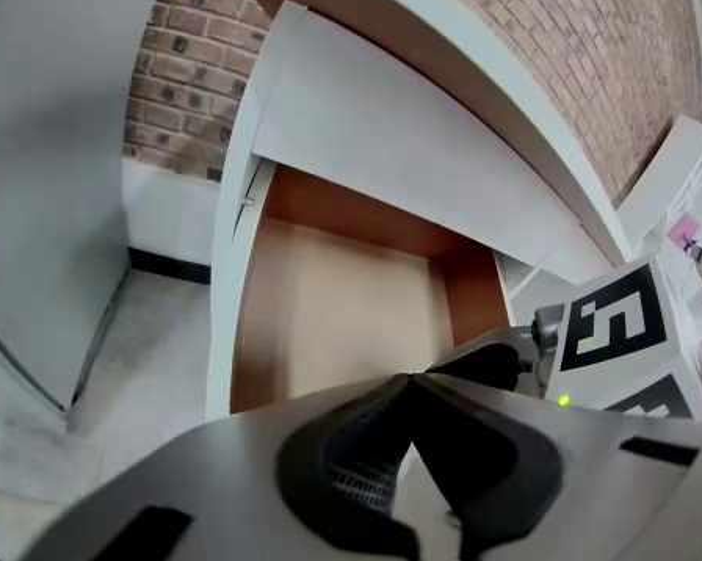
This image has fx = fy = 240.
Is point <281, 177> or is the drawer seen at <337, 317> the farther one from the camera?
drawer seen at <337, 317>
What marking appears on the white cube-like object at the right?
Black-and-white square fiducial-style markers.
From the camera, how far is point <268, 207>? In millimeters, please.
250
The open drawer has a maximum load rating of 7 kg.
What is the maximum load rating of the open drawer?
The open drawer has a maximum load rating of 7 kg.
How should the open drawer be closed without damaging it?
Push it in gently and evenly.
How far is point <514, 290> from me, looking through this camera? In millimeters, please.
263
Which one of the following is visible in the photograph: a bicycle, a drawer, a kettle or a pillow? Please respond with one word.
Drawer
